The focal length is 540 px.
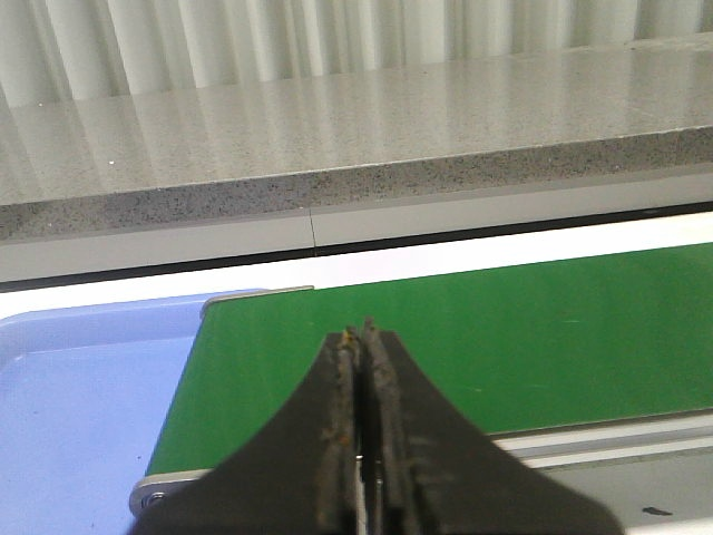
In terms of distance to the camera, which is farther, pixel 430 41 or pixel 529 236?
pixel 430 41

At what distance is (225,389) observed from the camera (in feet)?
0.988

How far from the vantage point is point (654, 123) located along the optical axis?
568 millimetres

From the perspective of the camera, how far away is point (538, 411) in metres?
0.261

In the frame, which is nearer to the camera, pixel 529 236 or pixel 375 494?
pixel 375 494

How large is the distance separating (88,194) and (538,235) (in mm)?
455

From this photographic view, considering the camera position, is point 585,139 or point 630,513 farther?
point 585,139

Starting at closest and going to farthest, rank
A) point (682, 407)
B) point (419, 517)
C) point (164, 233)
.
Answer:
point (419, 517) → point (682, 407) → point (164, 233)

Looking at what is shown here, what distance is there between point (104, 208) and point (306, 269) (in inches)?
8.22

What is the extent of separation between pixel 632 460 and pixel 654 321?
9.1 centimetres

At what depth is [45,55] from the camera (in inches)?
39.98

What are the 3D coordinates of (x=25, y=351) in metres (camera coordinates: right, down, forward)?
(-0.278, 0.091, 0.461)

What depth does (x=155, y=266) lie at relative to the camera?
0.587m

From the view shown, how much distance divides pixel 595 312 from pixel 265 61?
84.7 cm

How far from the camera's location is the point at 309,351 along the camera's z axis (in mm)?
322

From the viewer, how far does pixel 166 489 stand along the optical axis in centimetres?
25.0

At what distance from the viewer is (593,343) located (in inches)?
11.87

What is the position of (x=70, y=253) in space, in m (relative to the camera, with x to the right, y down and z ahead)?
(-0.297, 0.011, 0.571)

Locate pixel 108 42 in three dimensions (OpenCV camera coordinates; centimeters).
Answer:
(-45.7, -36.7, 101.2)

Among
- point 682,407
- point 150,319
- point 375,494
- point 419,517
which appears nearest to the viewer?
point 419,517

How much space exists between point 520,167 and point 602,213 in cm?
11.5

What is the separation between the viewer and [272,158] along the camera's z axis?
590mm

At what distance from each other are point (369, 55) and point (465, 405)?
0.880 metres
